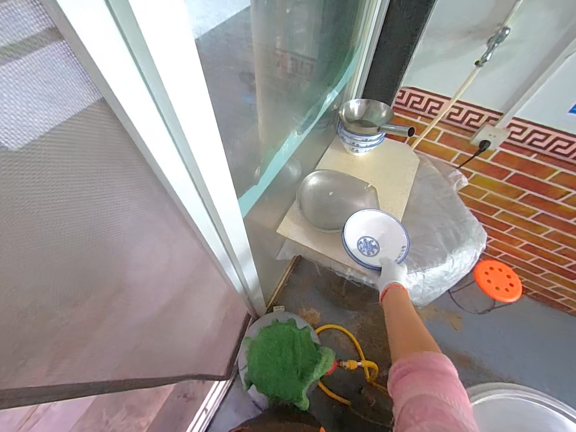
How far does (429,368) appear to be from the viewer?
0.378 m

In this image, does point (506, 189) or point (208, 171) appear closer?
point (208, 171)

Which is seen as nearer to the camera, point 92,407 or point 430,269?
point 430,269

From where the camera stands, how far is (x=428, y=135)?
106.1 centimetres

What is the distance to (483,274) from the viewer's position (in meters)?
1.310

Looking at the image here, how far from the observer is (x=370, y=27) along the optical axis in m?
0.803

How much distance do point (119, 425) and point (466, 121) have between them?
212.0cm

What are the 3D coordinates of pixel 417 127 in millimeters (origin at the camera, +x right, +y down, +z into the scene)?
(539, -370, 1007)

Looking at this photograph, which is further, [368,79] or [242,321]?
[242,321]

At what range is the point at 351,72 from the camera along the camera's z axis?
0.895m

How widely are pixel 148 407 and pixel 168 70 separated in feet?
5.438

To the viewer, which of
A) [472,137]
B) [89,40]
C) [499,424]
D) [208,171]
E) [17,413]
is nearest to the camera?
[89,40]

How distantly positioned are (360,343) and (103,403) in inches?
55.41

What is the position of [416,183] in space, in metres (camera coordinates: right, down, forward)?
(0.494, -0.123, 0.927)

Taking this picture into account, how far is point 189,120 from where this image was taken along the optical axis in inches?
10.91

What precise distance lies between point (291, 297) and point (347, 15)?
4.486 ft

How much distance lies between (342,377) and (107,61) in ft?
4.542

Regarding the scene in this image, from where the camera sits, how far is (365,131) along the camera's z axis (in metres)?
0.871

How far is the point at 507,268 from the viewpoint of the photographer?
129.9cm

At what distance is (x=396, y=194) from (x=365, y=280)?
14.32 inches

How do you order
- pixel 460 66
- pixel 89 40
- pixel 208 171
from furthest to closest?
pixel 460 66 > pixel 208 171 > pixel 89 40

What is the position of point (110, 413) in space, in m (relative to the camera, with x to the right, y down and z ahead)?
(-0.914, 1.020, 1.249)

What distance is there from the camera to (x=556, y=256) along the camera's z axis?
1208mm
